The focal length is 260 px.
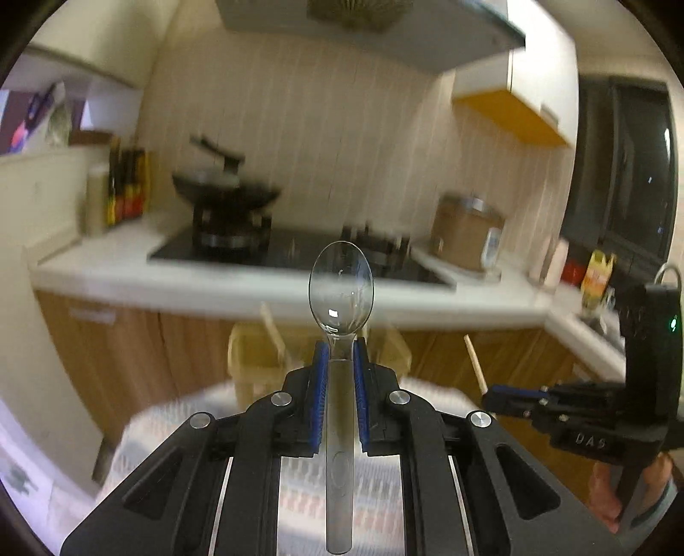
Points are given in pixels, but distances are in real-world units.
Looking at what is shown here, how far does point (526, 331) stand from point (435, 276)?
0.387 metres

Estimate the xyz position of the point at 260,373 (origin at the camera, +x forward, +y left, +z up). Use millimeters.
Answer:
(220, 73, -81)

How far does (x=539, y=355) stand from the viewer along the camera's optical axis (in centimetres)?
69.8

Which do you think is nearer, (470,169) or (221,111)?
(221,111)

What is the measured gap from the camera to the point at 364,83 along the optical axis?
80.3cm

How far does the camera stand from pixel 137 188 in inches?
24.80

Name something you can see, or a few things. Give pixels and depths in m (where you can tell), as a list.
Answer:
- clear plastic spoon (341, 295)
- white counter (171, 282): 0.380 m
- wok (225, 193): 0.511 m

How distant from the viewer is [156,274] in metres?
0.390

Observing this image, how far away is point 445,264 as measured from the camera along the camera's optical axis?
2.822ft

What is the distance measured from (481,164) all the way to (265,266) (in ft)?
3.699

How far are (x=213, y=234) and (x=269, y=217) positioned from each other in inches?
6.42

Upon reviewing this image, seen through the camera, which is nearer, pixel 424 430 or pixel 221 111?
pixel 424 430

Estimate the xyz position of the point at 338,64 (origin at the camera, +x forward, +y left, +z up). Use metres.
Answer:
(0.747, 0.014, 0.837)

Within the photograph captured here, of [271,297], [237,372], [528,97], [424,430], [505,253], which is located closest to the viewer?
[424,430]

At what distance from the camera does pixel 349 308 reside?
0.143 meters

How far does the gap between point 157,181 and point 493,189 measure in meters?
1.521

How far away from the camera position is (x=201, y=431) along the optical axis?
0.063 metres

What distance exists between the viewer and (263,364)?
0.936 feet
